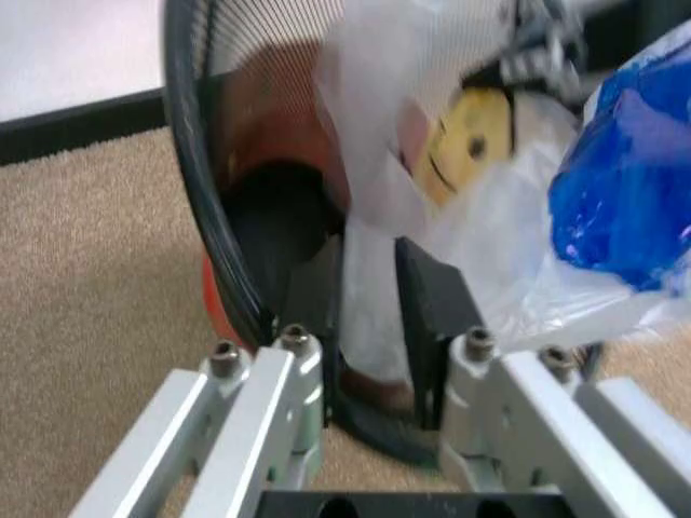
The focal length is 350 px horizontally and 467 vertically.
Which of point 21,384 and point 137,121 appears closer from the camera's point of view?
point 21,384

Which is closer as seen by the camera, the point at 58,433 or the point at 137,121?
the point at 58,433

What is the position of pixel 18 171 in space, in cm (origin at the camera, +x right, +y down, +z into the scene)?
(-43.2, -8.9, 46.5)

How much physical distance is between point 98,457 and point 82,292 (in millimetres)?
152

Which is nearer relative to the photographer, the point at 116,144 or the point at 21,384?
the point at 21,384

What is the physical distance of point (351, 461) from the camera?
14.90 inches

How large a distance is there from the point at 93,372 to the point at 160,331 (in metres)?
0.077

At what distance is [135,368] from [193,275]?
0.347 ft

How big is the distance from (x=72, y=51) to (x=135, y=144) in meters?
0.112

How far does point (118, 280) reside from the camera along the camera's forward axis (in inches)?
17.39

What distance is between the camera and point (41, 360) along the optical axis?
1.308 ft

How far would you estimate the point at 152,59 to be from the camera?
45.8 centimetres

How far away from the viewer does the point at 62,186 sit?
1.537ft

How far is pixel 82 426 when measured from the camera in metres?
0.382

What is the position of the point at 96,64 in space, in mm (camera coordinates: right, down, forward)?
(-306, -182, 432)

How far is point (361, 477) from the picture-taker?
37.5 cm

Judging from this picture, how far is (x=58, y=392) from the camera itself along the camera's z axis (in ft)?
1.280

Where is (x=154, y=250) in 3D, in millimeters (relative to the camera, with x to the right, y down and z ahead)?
(-248, -9, 462)

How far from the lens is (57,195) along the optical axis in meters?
0.463

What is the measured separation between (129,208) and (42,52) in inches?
6.16

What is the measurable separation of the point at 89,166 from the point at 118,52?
0.132 meters
